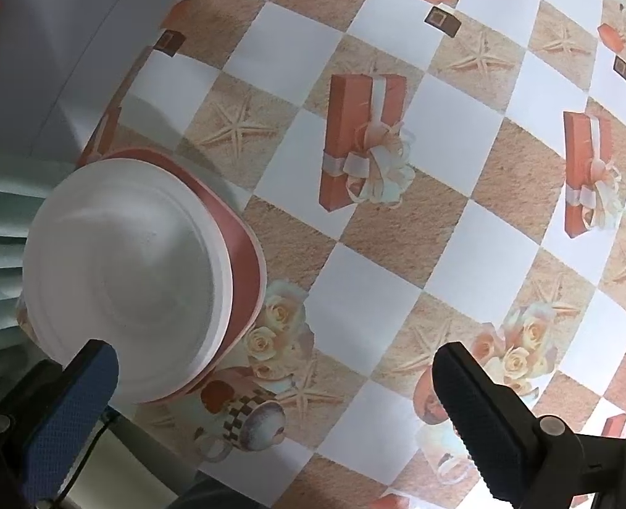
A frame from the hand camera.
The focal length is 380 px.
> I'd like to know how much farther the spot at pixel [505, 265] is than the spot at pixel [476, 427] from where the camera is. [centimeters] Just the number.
12.4
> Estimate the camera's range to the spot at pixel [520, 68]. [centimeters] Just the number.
21.6
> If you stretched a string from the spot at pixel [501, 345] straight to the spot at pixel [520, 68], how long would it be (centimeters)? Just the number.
18.5
